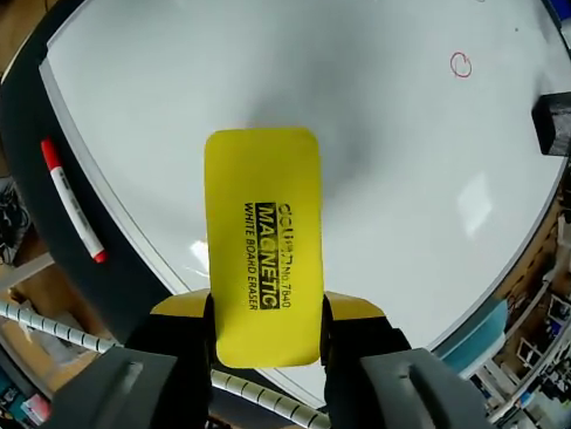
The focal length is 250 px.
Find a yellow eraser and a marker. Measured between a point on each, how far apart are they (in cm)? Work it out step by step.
Yellow eraser: pixel (263, 182), depth ≈ 9.0 cm
Marker: pixel (68, 198), depth ≈ 18.5 cm
Difference in the image plane ≈ 19.6 cm
Depth difference = 18.5 - 9.0 = 9.5 cm
Distance = √(difference in the image plane² + depth difference²) = √(19.6² + 9.5²) = 21.8 cm
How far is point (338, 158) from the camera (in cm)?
18.5
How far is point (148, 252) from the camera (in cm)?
19.5
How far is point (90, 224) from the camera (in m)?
0.197
